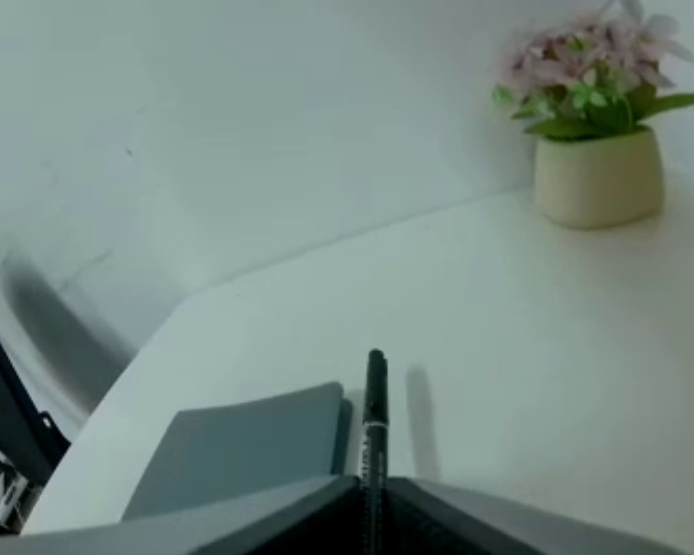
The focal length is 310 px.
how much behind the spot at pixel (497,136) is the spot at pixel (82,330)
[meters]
0.328 m
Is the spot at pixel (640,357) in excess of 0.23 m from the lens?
No
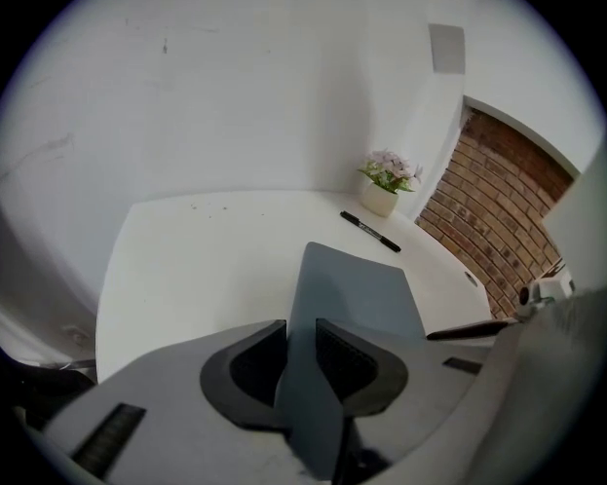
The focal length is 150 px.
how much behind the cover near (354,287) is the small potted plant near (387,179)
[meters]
0.228 m
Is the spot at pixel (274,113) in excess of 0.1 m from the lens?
Yes
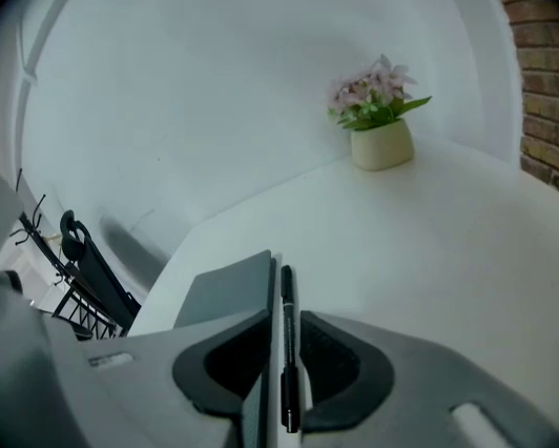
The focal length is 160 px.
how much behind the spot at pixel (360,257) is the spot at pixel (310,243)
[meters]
0.053 m
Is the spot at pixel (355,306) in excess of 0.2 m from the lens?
No
